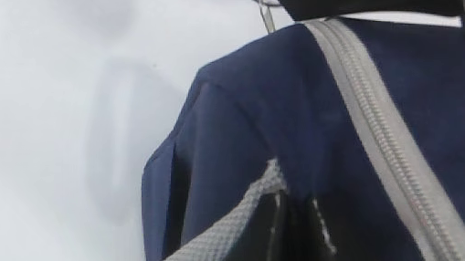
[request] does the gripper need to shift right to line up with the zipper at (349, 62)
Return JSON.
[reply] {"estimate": true}
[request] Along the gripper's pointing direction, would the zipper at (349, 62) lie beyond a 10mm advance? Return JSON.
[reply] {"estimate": true}
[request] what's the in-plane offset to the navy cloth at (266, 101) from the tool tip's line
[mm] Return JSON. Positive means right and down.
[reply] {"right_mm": -9, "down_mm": -33}
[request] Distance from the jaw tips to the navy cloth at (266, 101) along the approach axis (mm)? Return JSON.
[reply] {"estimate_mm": 19}
